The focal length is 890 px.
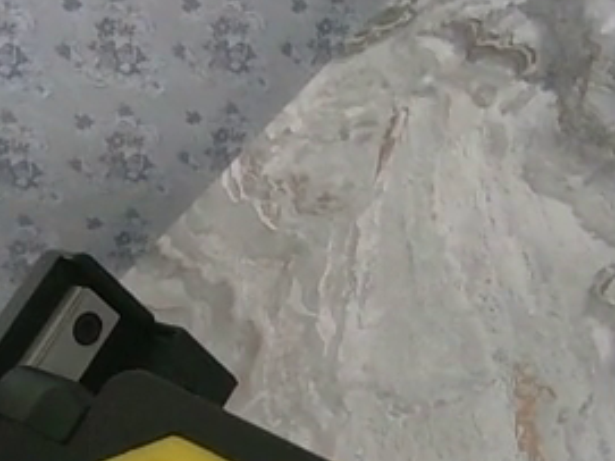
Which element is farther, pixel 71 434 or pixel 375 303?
pixel 375 303

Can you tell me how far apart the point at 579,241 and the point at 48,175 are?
40.6 centimetres

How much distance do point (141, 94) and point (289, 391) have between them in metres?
0.288

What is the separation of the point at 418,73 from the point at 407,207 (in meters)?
0.105

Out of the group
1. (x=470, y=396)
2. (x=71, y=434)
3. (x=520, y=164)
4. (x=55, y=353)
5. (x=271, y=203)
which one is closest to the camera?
(x=71, y=434)

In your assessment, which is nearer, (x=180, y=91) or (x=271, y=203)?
(x=271, y=203)

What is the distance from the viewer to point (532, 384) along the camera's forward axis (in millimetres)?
408

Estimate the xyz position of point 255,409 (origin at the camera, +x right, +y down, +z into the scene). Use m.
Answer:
(-0.031, 0.104, 0.505)

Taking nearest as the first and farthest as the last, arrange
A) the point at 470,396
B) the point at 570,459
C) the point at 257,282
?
the point at 570,459
the point at 470,396
the point at 257,282

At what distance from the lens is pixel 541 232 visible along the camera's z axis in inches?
17.92

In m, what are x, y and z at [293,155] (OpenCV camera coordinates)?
(-0.011, -0.049, 0.618)

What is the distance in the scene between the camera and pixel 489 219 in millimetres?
481

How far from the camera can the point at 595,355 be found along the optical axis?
1.306ft

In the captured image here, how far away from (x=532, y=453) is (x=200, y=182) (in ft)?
1.361

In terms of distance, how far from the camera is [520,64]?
532mm

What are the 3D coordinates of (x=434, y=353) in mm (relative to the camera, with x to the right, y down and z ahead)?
(64, 63, 452)

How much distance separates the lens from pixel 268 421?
491 millimetres

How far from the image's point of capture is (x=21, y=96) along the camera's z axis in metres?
0.638

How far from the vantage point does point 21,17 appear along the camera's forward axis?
0.614 meters

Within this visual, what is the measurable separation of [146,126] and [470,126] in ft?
0.890

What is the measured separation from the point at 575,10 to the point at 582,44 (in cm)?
2.8

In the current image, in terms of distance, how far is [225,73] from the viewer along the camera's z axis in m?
0.699

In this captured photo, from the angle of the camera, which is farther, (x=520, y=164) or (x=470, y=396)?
(x=520, y=164)
